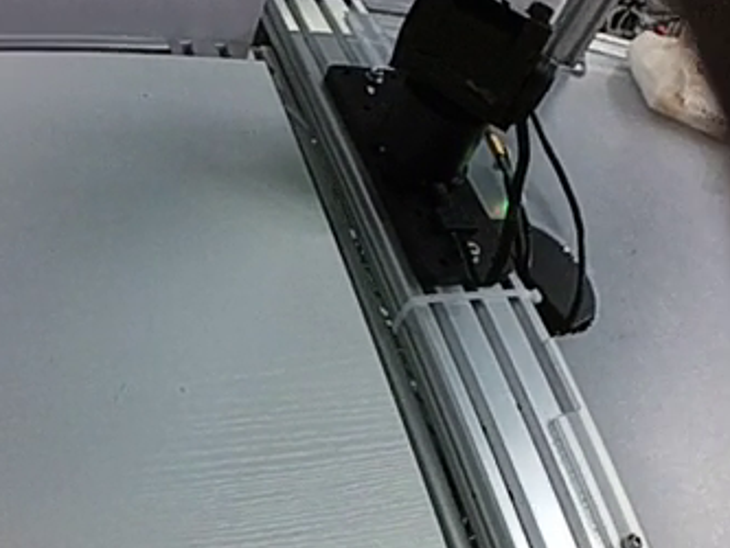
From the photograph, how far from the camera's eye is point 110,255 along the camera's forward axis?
15.32 inches

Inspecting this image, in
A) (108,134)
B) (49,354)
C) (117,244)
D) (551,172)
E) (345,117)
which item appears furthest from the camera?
(551,172)

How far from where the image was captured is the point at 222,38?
58.0 cm

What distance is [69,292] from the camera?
0.36m

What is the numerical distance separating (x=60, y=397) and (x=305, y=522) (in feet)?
0.43

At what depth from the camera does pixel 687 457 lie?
1.441 ft

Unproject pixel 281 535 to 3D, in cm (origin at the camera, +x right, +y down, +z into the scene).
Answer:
(-3.7, 12.0, 32.5)

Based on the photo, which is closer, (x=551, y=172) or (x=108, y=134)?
(x=108, y=134)

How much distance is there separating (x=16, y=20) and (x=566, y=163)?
444 millimetres

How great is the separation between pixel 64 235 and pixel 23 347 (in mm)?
77

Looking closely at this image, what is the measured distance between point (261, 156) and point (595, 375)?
0.26 m

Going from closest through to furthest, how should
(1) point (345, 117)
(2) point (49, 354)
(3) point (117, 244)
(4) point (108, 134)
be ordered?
(2) point (49, 354) < (3) point (117, 244) < (4) point (108, 134) < (1) point (345, 117)

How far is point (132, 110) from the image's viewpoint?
46.8 centimetres

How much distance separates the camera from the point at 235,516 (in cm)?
32.3

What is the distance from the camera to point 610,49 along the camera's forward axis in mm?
789

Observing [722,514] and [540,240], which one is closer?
[722,514]

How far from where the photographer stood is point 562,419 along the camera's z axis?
0.41 meters

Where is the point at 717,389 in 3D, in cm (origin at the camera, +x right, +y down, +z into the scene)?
(25.6, 7.8, 49.5)

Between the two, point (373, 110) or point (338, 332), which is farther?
point (373, 110)

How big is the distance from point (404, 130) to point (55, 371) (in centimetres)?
25.4

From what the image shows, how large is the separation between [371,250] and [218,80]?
0.18 metres

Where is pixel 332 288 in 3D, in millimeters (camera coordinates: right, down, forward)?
(-19, 8, 432)

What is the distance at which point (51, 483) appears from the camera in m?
0.30
